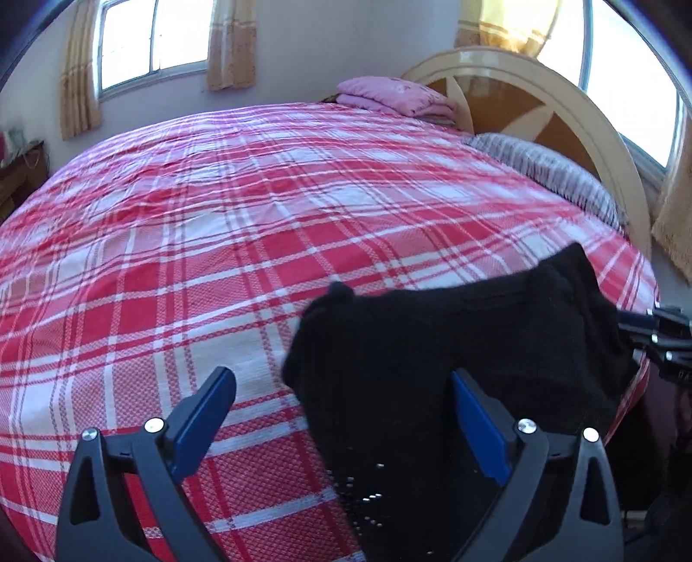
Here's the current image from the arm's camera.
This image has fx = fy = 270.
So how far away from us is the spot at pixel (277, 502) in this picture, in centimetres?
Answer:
About 9.4 centimetres.
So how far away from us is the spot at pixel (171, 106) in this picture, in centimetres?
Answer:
About 132.8 centimetres.
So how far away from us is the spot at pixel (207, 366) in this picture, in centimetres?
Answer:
About 13.4 centimetres.
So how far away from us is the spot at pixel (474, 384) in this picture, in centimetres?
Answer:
About 9.0 centimetres.
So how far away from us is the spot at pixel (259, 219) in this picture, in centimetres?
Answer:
About 24.2 centimetres.
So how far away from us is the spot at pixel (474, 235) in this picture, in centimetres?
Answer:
About 25.1 centimetres.
